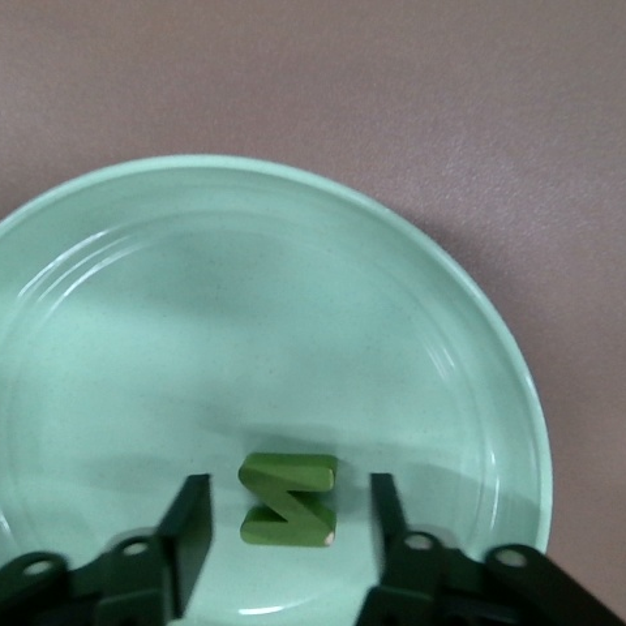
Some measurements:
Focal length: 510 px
Q1. Would a person carrying the pale mint green plate @ (176, 316) over to the green letter have to move it toward the right or the left side of the photo? Return JSON.
A1. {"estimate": "right"}

Q2. In the displayed image, does the green letter lie down or up relative to the pale mint green plate @ (176, 316)? Return JSON.
A2. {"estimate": "down"}

